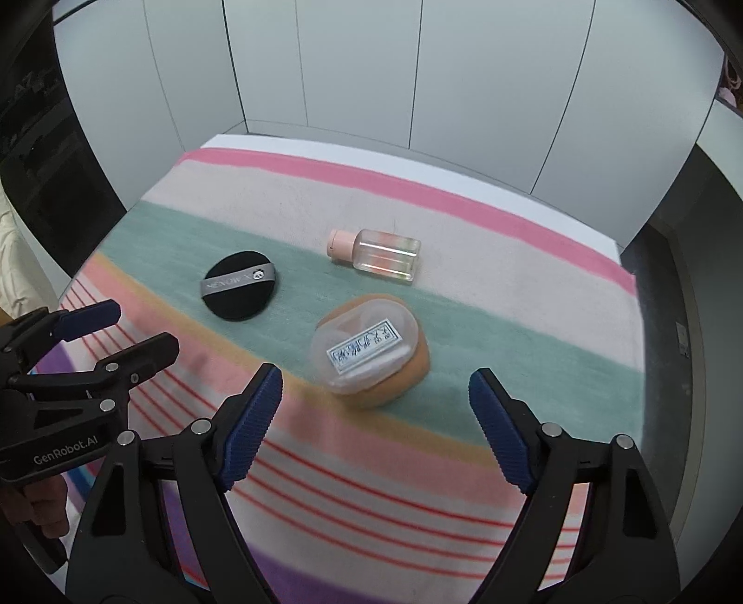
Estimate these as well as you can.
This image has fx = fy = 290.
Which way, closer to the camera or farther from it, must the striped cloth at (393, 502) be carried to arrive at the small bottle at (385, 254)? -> farther
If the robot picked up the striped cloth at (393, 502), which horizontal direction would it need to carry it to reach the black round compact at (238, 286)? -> left
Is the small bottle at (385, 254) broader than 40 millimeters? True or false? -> false
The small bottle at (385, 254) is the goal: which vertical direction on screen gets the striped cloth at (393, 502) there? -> up
